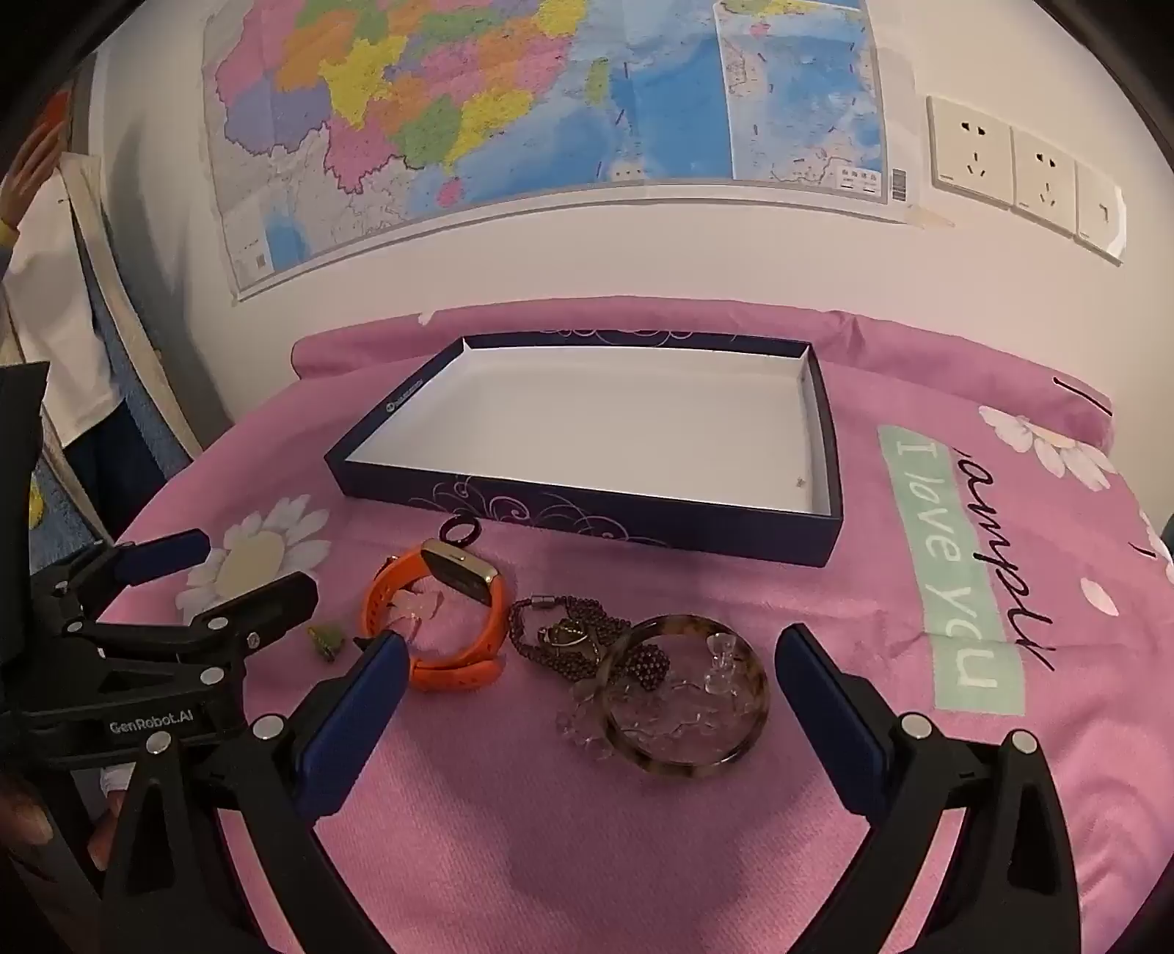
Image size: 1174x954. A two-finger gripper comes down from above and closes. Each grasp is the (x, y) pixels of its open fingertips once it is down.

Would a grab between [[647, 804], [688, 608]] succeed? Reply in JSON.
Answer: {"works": true}

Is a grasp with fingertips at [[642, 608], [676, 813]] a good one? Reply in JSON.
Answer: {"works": true}

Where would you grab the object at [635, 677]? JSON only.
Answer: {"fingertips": [[572, 682], [798, 704]]}

